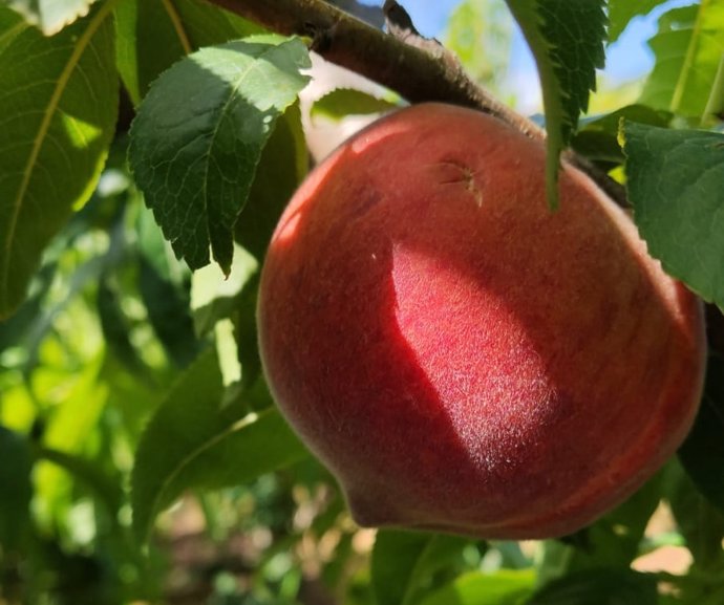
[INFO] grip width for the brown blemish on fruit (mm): 6
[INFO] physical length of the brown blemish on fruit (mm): 10
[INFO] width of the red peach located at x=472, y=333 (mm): 76
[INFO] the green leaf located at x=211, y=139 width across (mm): 25
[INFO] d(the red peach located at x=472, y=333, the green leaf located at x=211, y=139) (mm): 53
